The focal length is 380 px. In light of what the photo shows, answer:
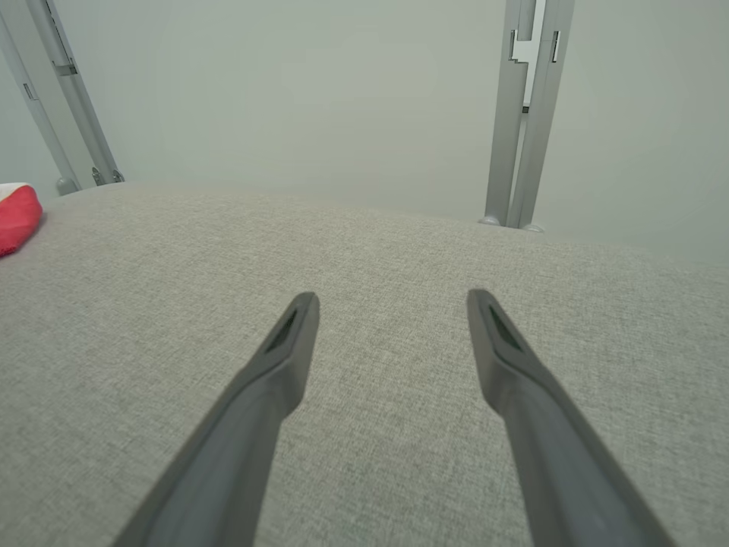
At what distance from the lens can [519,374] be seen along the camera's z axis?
7.4cm

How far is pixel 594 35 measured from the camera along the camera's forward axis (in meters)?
0.430

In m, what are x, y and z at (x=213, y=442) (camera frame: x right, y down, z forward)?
(-0.027, 0.030, 0.067)

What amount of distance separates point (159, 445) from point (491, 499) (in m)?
0.129

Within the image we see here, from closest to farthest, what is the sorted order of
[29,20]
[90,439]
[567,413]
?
[567,413] < [90,439] < [29,20]

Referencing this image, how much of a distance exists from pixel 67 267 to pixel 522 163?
1.823 ft

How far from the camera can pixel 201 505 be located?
0.189 ft

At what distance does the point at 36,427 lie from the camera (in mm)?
164

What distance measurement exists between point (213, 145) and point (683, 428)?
35.01 inches

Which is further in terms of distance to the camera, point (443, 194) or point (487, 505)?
point (443, 194)

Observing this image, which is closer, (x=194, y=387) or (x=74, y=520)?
(x=74, y=520)

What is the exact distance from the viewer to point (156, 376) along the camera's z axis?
0.182 metres

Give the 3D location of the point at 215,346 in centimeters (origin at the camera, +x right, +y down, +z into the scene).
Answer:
(-7.8, 3.8, 19.7)

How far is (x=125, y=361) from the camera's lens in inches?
7.58

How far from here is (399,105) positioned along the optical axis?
59.1 cm

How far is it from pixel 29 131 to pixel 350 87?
0.778 metres

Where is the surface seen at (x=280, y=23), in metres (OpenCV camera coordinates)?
(-0.139, -0.416, 0.613)

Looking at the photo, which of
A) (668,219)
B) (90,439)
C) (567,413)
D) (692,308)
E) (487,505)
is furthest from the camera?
(668,219)

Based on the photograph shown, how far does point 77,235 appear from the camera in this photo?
0.336 m

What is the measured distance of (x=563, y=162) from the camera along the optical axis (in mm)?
518

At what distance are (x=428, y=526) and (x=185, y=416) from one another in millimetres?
108

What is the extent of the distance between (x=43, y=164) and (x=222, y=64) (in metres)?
0.549

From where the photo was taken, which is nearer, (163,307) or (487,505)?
(487,505)
